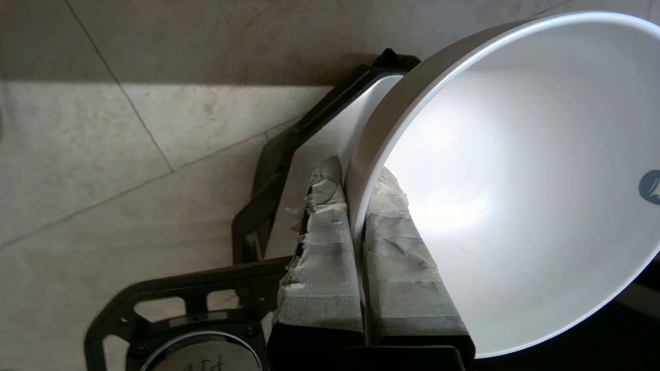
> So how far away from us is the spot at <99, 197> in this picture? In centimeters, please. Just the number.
63.0
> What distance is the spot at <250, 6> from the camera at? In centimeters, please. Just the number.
57.8
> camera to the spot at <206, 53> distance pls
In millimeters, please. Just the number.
587
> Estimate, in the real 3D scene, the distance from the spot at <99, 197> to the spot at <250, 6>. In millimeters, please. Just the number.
428
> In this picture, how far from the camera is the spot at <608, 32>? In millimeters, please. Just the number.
97
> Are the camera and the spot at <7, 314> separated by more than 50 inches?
No
